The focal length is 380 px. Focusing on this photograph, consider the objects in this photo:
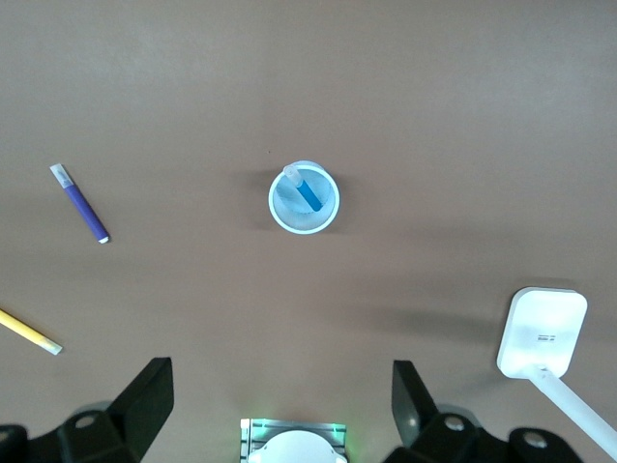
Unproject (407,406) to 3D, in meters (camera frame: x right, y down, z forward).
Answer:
(0.033, 0.058, 0.123)

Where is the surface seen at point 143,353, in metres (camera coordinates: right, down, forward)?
(-0.288, 0.213, 0.651)

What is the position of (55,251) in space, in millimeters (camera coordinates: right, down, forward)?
(-406, 33, 598)

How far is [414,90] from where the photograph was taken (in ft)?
1.737

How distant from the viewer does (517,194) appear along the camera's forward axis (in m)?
0.572

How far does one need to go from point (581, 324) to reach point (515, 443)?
691 mm

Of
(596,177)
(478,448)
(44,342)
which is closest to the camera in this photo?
(478,448)

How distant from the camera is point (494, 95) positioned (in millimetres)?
531

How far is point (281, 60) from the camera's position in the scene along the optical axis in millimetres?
519

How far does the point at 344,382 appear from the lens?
0.667m

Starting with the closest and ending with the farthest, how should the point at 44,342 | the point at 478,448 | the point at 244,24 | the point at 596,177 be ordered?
the point at 478,448, the point at 244,24, the point at 596,177, the point at 44,342

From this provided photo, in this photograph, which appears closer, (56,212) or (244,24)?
(244,24)

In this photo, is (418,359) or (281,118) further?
(418,359)

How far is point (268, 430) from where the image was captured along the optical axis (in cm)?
69.7

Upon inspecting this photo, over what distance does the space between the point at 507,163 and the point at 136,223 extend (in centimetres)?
57.6

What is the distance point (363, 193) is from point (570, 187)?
0.320 metres

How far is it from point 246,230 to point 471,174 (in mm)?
356

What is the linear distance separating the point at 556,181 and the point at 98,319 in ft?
2.541

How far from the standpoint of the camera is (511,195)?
57.3cm

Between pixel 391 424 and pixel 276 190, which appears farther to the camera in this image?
pixel 391 424

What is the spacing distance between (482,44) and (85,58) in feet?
1.805

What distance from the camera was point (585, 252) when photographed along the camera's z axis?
1.965 ft

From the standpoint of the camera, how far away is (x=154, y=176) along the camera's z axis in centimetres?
56.4
